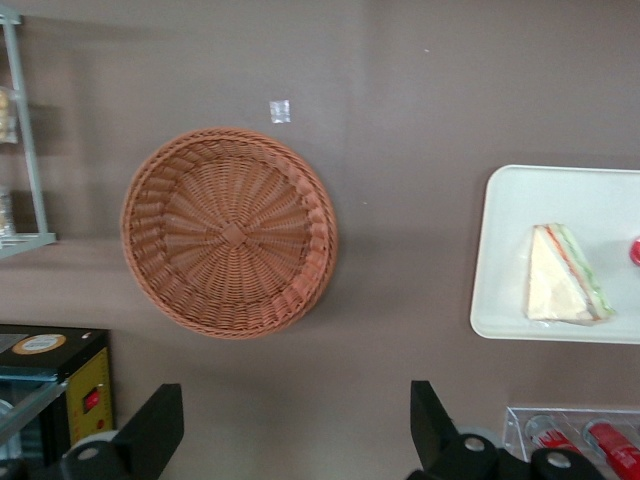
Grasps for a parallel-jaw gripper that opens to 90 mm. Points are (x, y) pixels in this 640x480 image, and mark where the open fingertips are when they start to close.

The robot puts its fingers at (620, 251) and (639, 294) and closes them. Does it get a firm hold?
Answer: No

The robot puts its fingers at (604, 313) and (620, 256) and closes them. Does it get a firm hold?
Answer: No

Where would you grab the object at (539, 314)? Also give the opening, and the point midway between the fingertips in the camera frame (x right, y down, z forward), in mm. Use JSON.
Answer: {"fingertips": [[585, 330], [597, 273]], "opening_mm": 76, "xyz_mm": [340, 72, 487]}

